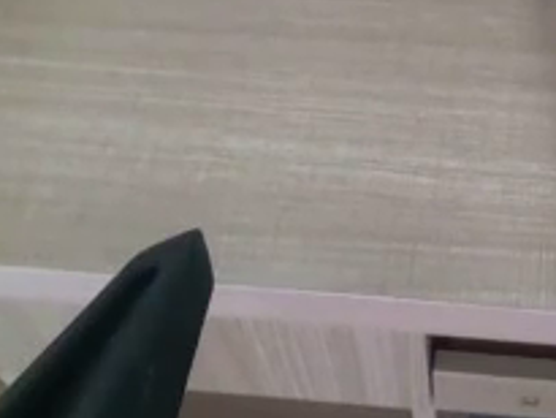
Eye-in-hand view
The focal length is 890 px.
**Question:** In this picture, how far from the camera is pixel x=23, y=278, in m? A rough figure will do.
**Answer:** 0.44 m

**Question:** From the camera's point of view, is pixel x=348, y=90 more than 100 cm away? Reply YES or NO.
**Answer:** NO

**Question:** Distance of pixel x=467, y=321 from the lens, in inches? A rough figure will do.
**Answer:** 15 in

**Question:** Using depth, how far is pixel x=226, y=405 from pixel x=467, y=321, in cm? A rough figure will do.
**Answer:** 68 cm

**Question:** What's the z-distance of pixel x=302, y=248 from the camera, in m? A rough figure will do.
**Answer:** 0.42 m

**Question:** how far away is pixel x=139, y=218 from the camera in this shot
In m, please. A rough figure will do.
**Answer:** 0.45 m

